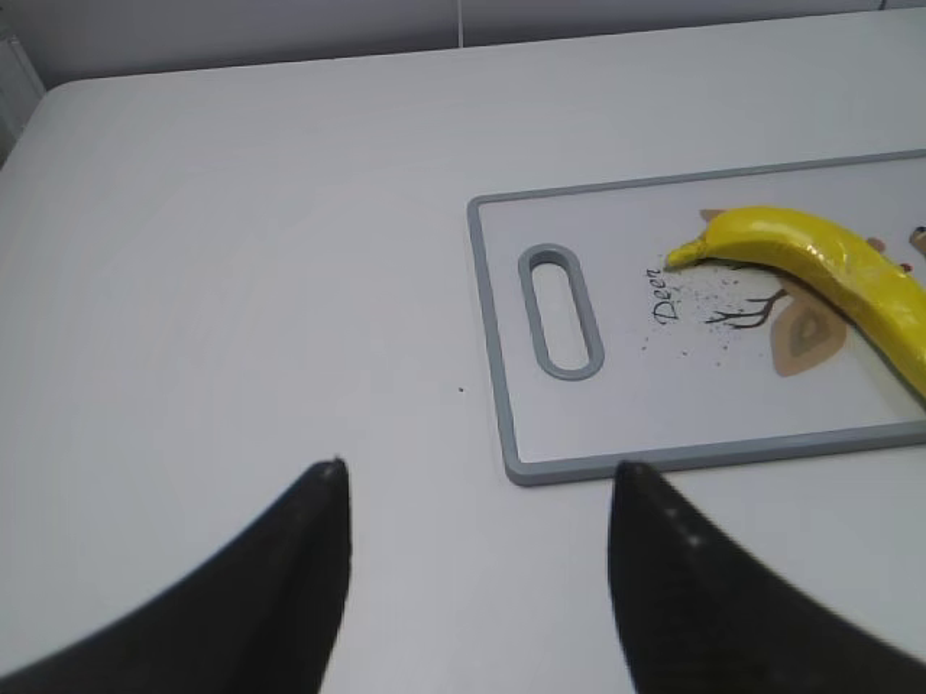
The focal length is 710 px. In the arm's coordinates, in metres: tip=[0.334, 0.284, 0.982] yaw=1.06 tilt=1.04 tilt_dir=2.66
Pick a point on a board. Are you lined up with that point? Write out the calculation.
Board: pixel (715, 362)
Where the gripper would land if lowered vertically: below the picture
Offset right in the picture ≈ 0.130 m
Offset up in the picture ≈ 0.193 m
Picture right, in the arm's axes = (cos(yaw), sin(yaw)) = (cos(1.06), sin(1.06)) = (0.489, 0.872)
Picture up, in the arm's axes = (-sin(yaw), cos(yaw)) = (-0.872, 0.489)
Move = offset right * picture right + offset up * picture up = 0.130 * (0.489, 0.872) + 0.193 * (-0.872, 0.489) = (-0.105, 0.208) m
Goal = tip + move = (0.334, 0.284) + (-0.105, 0.208) = (0.229, 0.492) m
Distance to move = sqrt((-0.105)^2 + 0.208^2) = 0.233 m
Lined up (within 0.02 m)? 0.233 >= 0.02, so no
